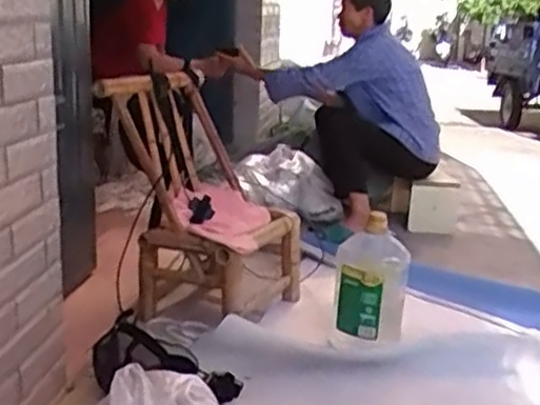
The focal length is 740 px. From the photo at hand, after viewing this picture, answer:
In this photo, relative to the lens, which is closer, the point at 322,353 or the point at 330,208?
the point at 322,353

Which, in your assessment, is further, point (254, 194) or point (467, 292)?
point (254, 194)

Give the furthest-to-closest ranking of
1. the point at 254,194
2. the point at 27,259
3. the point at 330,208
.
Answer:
1. the point at 330,208
2. the point at 254,194
3. the point at 27,259

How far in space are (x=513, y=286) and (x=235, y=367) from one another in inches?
40.98

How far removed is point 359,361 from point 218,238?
17.39 inches

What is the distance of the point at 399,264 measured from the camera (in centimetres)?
166.8

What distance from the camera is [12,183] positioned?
4.018ft

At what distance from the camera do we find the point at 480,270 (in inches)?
96.86

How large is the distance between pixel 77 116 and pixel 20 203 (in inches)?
32.61

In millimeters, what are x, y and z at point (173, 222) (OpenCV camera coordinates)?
(-236, 49, 1804)

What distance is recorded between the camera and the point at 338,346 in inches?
68.93

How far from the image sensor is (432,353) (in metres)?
1.772

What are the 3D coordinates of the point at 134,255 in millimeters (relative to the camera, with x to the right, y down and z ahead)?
(-343, 133, 1872)

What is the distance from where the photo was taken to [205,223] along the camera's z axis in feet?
6.060

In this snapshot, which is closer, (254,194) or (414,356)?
(414,356)

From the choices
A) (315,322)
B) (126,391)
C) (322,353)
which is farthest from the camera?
(315,322)

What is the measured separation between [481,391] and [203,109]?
1.059 metres

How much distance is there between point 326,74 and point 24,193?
1688mm

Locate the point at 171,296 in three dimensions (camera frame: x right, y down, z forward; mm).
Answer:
(-250, 237, 1872)

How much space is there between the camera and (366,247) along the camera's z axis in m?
1.774

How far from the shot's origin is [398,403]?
1.554 m

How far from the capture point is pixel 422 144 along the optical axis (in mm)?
2796

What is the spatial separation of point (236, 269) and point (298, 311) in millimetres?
413
